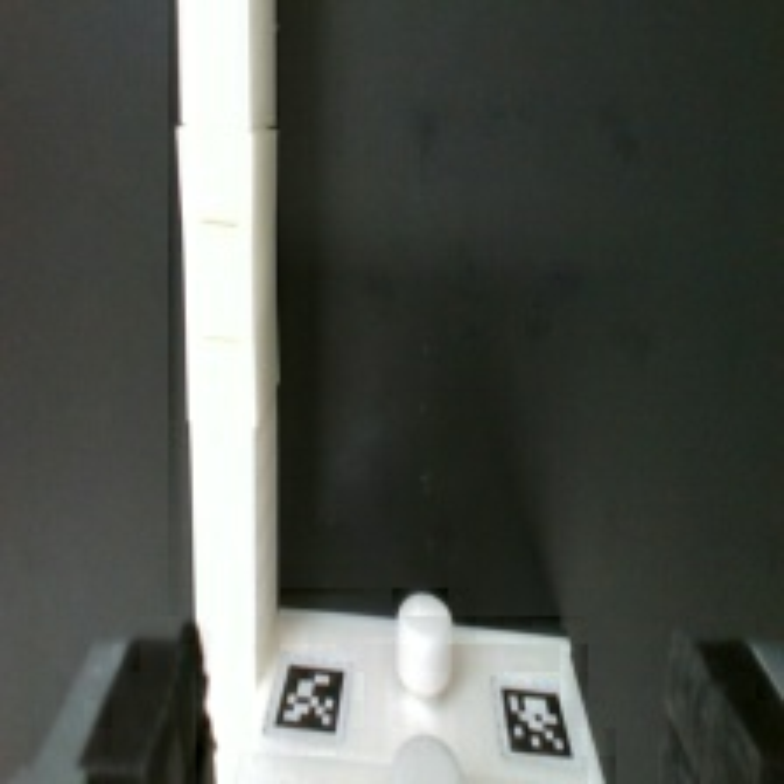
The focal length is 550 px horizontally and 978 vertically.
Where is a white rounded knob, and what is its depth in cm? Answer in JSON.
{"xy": [421, 617], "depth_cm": 18.5}
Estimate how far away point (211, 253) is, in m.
0.17
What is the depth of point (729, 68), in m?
0.18
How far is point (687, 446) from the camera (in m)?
0.20
